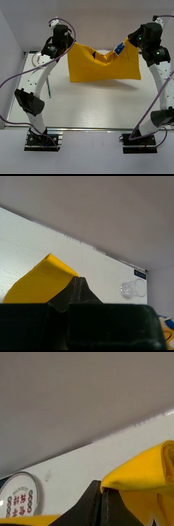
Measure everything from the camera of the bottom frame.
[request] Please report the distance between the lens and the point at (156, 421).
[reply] 663 millimetres from the camera.
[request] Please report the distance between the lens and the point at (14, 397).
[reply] 619 millimetres from the camera.
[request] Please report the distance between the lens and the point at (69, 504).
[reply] 742 millimetres from the camera.
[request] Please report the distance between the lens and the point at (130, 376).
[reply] 567 millimetres from the camera.
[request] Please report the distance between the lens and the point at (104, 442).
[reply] 741 millimetres from the camera.
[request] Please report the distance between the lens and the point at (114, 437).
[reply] 729 millimetres from the camera.
